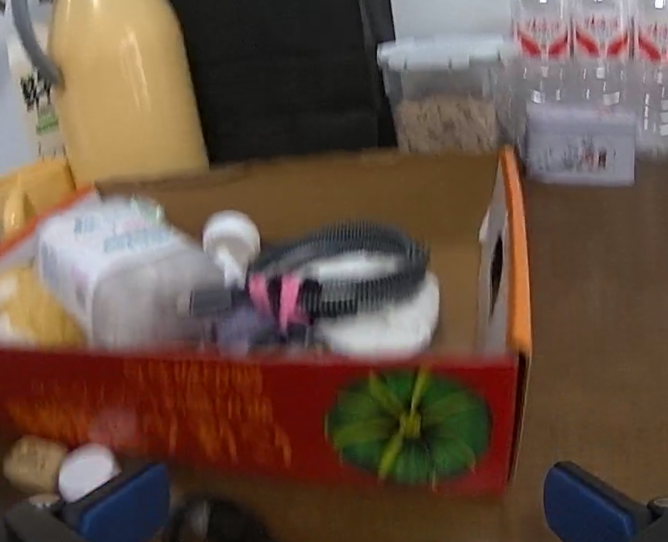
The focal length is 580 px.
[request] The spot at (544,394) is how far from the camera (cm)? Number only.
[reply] 25.4
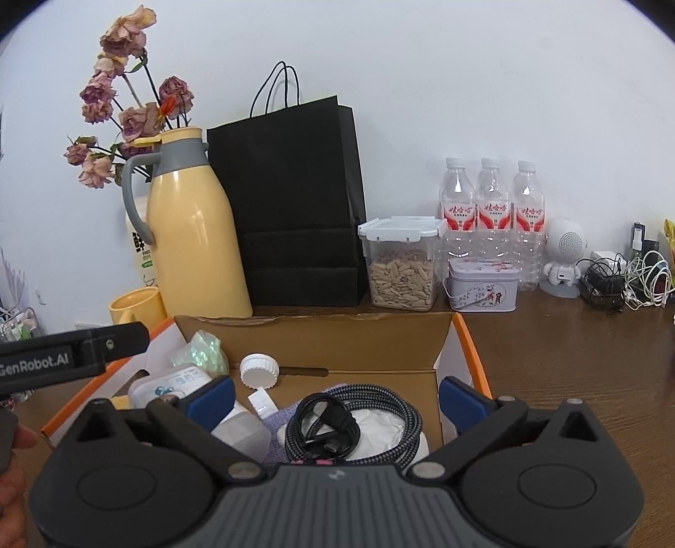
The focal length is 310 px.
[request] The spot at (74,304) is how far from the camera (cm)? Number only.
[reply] 94.0
